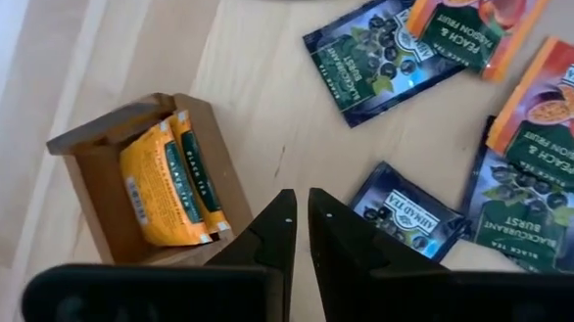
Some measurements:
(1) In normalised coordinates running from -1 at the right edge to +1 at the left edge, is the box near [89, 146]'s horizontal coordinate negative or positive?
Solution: positive
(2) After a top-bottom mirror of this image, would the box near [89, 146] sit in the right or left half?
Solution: left
